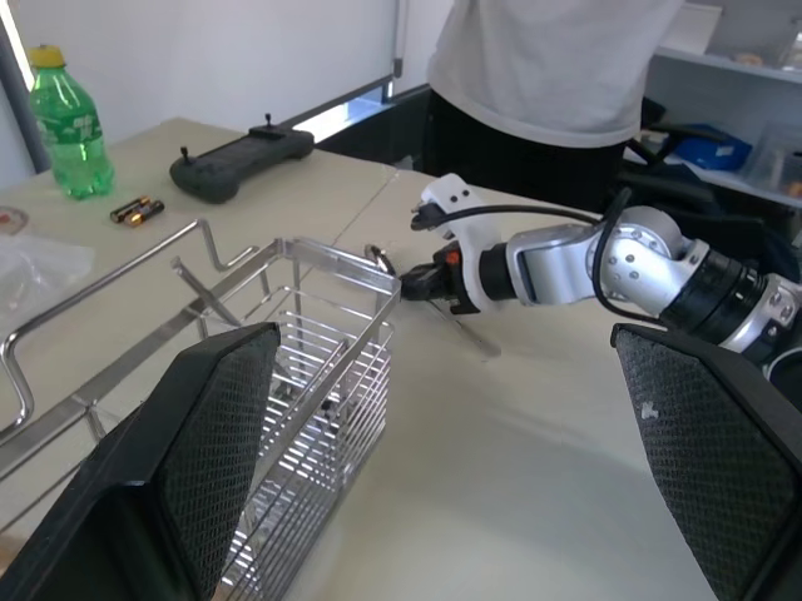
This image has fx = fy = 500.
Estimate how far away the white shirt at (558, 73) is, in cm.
83.3
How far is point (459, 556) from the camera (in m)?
0.287
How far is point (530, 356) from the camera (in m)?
0.425
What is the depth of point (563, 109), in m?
0.827
